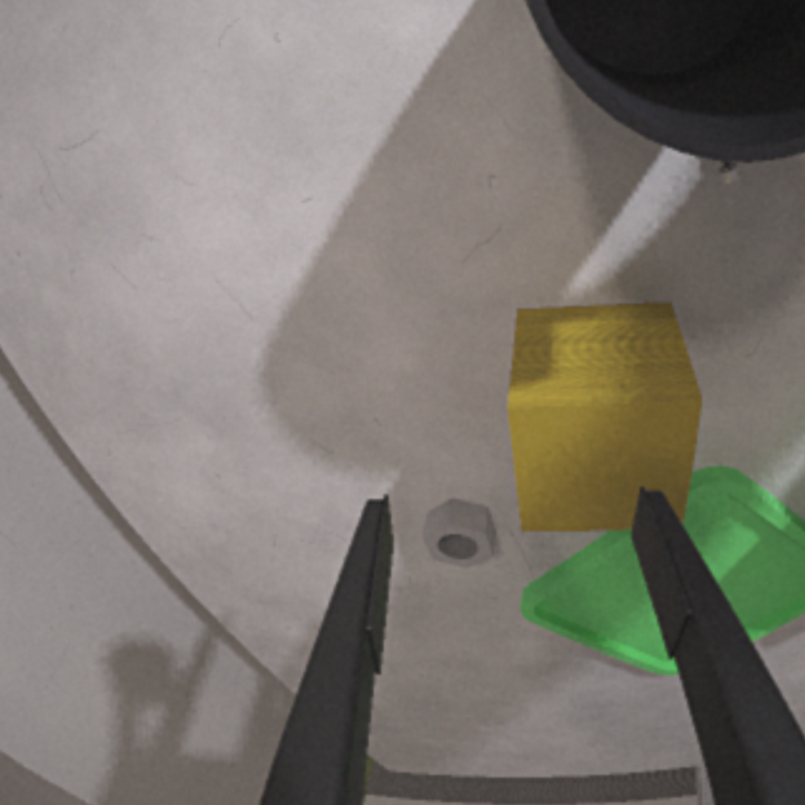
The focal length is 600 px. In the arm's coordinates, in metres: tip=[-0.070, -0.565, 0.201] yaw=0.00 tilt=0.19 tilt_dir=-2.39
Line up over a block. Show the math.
Block: at (600, 415)
Spot straight below the gripper: (533, 239)
Gap right in the picture ≈ 0.023 m
Gap up in the picture ≈ -0.029 m
Picture right, in the arm's axes = (cos(yaw), sin(yaw)) = (cos(0.00), sin(0.00)) = (1.000, 0.000)
Picture up, in the arm's axes = (-sin(yaw), cos(yaw)) = (0.000, 1.000)
Move = gap right × picture right + gap up × picture up = 0.023 × (1.000, 0.000) + (-0.029) × (0.000, 1.000) = (0.023, -0.029) m
Goal = tip + move = (-0.070, -0.565) + (0.023, -0.029) = (-0.047, -0.594) m
Length of the move = √(0.023² + (-0.029)²) = 0.037 m
Lined up before the move (within 0.02 m)? 0.037 ≥ 0.02, so no
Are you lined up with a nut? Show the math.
Nut: at (467, 522)
Spot straight below the gripper: (533, 239)
Gap right in the picture ≈ -0.023 m
Gap up in the picture ≈ -0.139 m
Picture right, in the arm's axes = (cos(yaw), sin(yaw)) = (cos(0.00), sin(0.00)) = (1.000, 0.000)
Picture up, in the arm's axes = (-sin(yaw), cos(yaw)) = (0.000, 1.000)
Move = gap right × picture right + gap up × picture up = -0.023 × (1.000, 0.000) + (-0.139) × (0.000, 1.000) = (-0.023, -0.139) m
Goal = tip + move = (-0.070, -0.565) + (-0.023, -0.139) = (-0.093, -0.704) m
Length of the move = √((-0.023)² + (-0.139)²) = 0.141 m
Lined up (within 0.02 m)? 0.141 ≥ 0.02, so no
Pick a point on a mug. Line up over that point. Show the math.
Mug: at (733, 18)
Spot straight below the gripper: (533, 239)
Gap right in the picture ≈ 0.061 m
Gap up in the picture ≈ 0.083 m
Picture right, in the arm's axes = (cos(yaw), sin(yaw)) = (cos(0.00), sin(0.00)) = (1.000, 0.000)
Picture up, in the arm's axes = (-sin(yaw), cos(yaw)) = (0.000, 1.000)
Move = gap right × picture right + gap up × picture up = 0.061 × (1.000, 0.000) + 0.083 × (0.000, 1.000) = (0.061, 0.083) m
Goal = tip + move = (-0.070, -0.565) + (0.061, 0.083) = (-0.009, -0.482) m
Length of the move = √(0.061² + 0.083²) = 0.103 m
Lined up before the move (within 0.02 m)? 0.103 ≥ 0.02, so no
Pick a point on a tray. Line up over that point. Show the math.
Tray: at (733, 552)
Spot straight below the gripper: (533, 239)
Gap right in the picture ≈ 0.119 m
Gap up in the picture ≈ -0.167 m
Picture right, in the arm's axes = (cos(yaw), sin(yaw)) = (cos(0.00), sin(0.00)) = (1.000, 0.000)
Picture up, in the arm's axes = (-sin(yaw), cos(yaw)) = (0.000, 1.000)
Move = gap right × picture right + gap up × picture up = 0.119 × (1.000, 0.000) + (-0.167) × (0.000, 1.000) = (0.119, -0.167) m
Goal = tip + move = (-0.070, -0.565) + (0.119, -0.167) = (0.049, -0.732) m
Length of the move = √(0.119² + (-0.167)²) = 0.205 m
Lined up before the move (within 0.02 m)? 0.205 ≥ 0.02, so no
